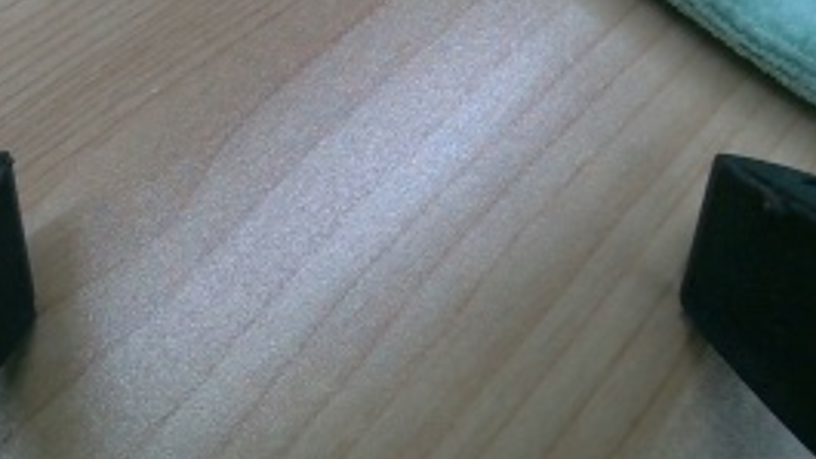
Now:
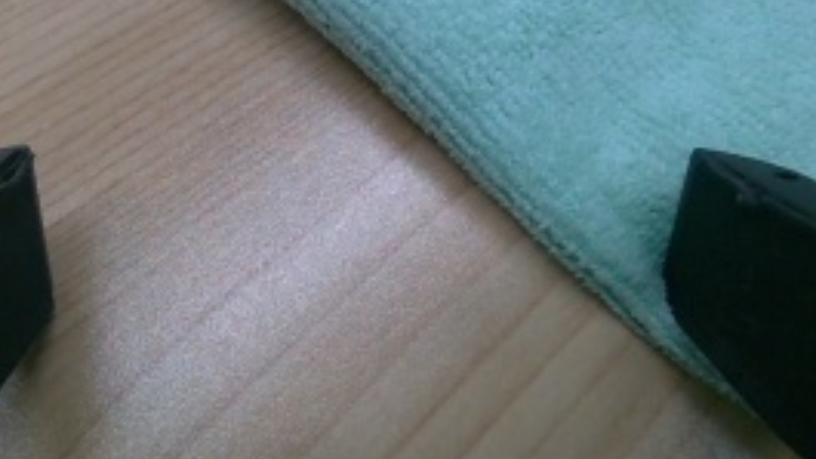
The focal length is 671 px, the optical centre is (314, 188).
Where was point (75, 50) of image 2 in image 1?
out of view
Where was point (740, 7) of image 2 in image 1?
out of view
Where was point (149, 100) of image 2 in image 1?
out of view
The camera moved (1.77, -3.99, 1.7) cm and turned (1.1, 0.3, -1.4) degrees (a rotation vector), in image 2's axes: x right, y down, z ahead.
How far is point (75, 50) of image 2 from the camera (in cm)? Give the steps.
Match in image 1: out of view, so can't triangulate
Depth: about 11.4 cm
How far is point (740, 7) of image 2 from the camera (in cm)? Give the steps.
Match in image 1: out of view, so can't triangulate
Depth: about 10.9 cm
